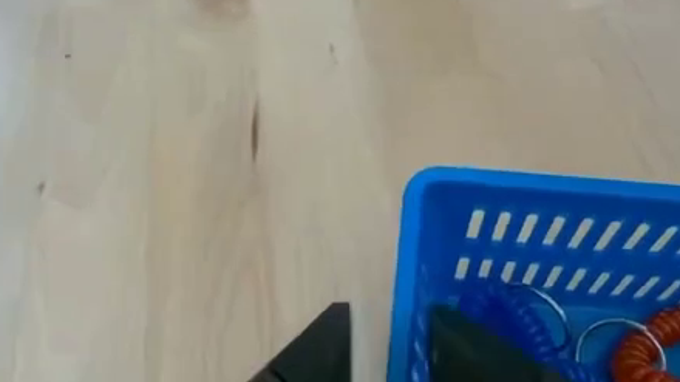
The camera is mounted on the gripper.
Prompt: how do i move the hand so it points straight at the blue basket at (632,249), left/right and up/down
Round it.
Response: 0.07m right, 0.01m up

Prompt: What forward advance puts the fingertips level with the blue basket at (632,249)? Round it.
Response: 0.03m

